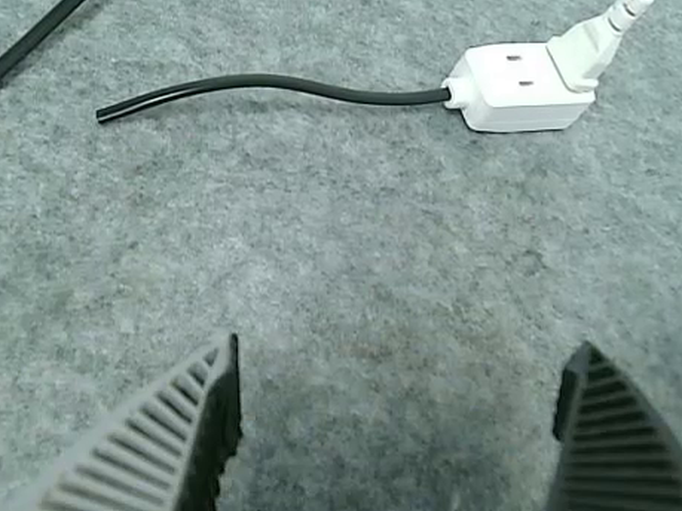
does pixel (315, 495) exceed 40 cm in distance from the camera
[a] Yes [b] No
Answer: [b]
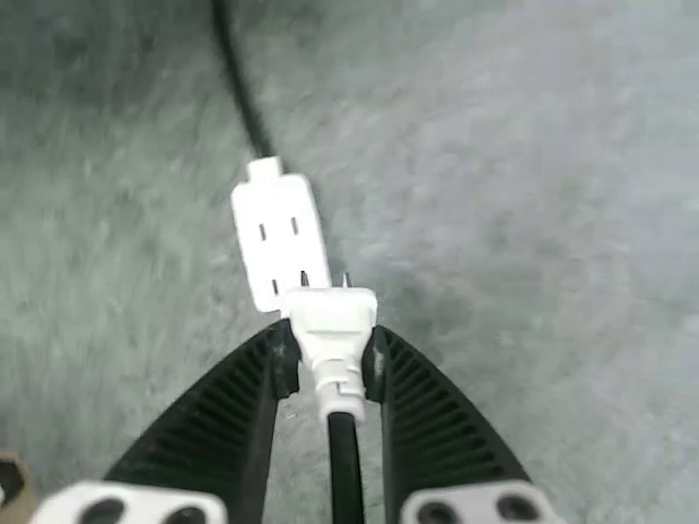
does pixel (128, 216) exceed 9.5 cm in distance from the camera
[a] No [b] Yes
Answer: [b]
